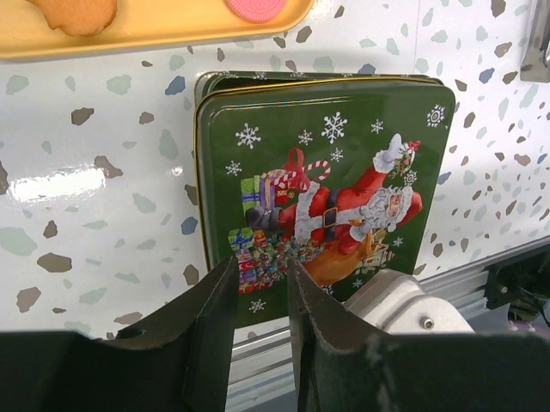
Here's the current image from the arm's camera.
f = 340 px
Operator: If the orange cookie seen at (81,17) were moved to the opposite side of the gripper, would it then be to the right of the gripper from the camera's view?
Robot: Yes.
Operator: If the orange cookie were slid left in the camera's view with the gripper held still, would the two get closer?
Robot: No.
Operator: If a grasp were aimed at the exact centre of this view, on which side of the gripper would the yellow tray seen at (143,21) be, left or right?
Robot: Left.
